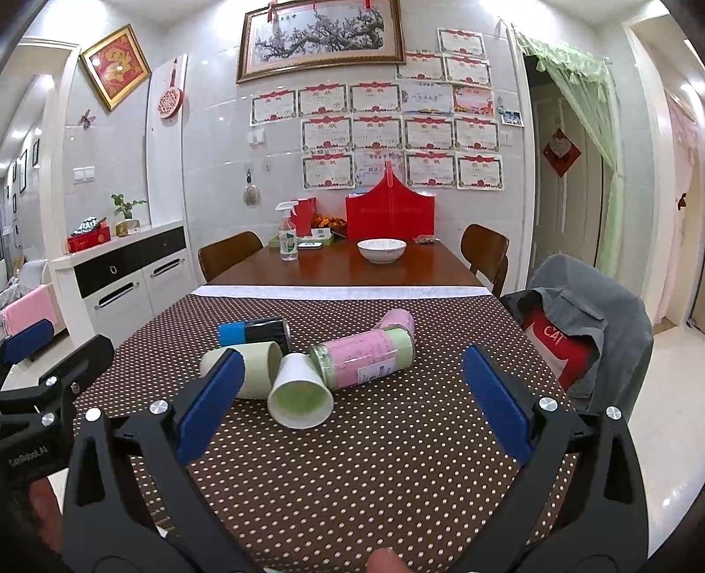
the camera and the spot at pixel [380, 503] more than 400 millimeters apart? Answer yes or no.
No.
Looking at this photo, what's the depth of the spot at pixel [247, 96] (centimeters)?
125.8 centimeters.
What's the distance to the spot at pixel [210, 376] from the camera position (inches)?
3.3 inches.
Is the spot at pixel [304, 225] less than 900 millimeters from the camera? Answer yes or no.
No.
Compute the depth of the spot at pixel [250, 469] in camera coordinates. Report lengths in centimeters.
Approximately 22.0 centimeters.
